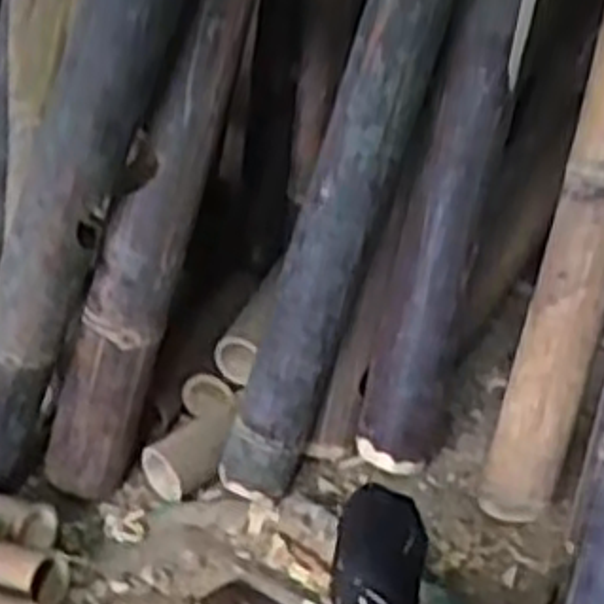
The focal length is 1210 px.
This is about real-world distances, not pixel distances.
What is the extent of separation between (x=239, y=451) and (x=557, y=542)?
275 mm

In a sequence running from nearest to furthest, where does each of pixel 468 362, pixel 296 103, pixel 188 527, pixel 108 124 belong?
pixel 108 124, pixel 188 527, pixel 468 362, pixel 296 103

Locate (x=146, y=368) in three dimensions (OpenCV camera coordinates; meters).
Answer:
(-0.133, 0.057, 1.033)

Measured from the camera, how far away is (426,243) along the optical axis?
98.7 cm

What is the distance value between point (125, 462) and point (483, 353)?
1.281ft

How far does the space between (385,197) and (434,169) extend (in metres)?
0.04

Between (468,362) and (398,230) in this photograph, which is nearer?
(398,230)

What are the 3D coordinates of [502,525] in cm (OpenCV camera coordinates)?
(16.2, 18.0, 96.0)

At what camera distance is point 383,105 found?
36.90 inches

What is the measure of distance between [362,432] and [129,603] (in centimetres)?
25.2

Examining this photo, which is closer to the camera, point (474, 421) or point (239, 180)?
point (474, 421)

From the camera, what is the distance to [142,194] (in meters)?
0.98

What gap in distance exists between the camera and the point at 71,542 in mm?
1038

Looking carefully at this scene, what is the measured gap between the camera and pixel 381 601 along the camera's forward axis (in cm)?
74.4

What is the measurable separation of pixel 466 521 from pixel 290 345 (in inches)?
8.05

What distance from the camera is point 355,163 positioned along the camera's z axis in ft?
3.15

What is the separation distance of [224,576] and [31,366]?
0.24 meters

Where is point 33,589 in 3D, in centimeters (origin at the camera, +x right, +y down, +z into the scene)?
(-21.1, 22.6, 93.8)

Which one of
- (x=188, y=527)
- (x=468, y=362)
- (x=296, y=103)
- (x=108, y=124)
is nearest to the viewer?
(x=108, y=124)

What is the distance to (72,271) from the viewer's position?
97.2cm

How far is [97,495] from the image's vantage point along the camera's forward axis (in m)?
1.07

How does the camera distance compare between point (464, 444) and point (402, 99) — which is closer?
point (402, 99)

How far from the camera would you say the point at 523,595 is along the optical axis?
0.91m
